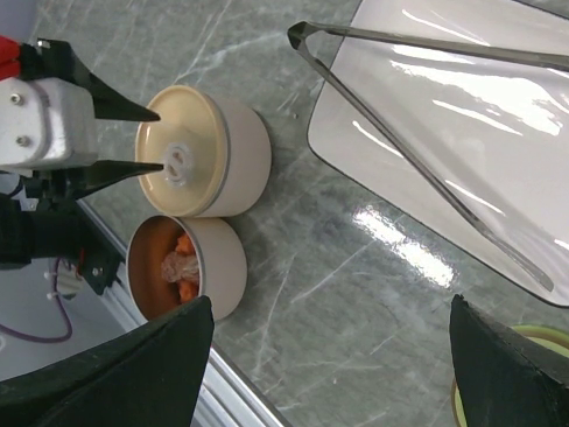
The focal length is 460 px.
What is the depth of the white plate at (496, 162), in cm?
28.8
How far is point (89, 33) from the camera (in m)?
0.591
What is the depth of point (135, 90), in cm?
54.6
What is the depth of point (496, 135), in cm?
31.3
